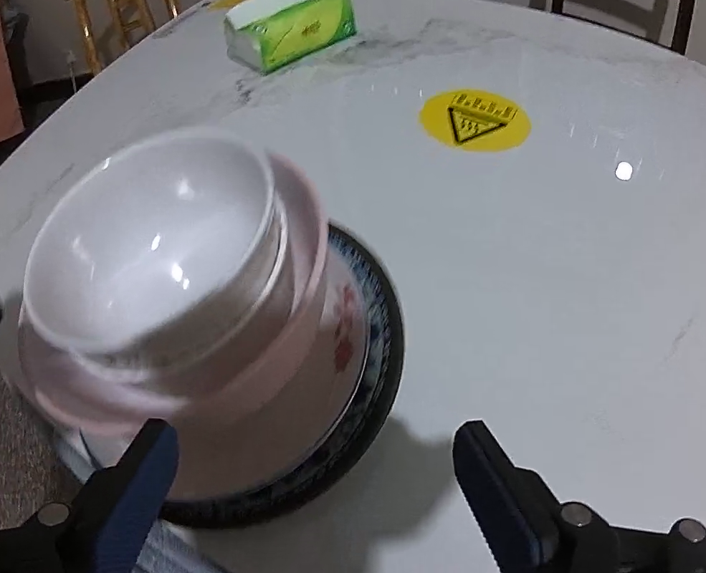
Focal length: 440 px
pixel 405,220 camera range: 30.0 centimetres.
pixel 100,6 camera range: 129.6 centimetres.
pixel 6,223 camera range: 38.7 centimetres.
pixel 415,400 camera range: 22.9 centimetres.
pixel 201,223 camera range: 20.4 centimetres.
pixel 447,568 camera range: 17.7 centimetres.
